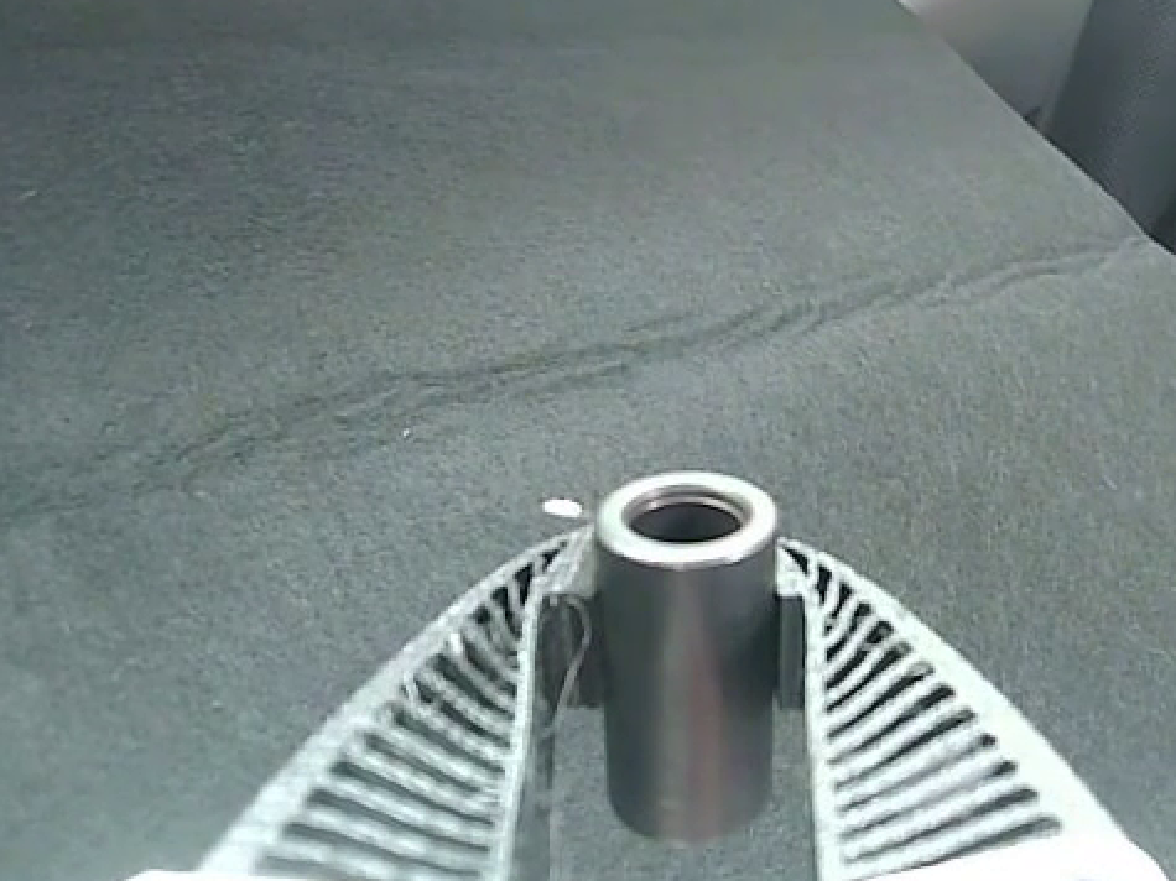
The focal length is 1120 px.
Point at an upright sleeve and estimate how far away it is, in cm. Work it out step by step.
Pixel: (689, 669)
Edge pixels: (685, 471), (685, 840)
Apparent size = 840 − 471 = 369 px
Real size ≈ 4.1 cm
Depth = focal length × real size / apparent size = 1120 × 4.1 / 369 = 12.4 cm
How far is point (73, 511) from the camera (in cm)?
22.9
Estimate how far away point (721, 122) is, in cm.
43.8
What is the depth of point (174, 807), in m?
0.198
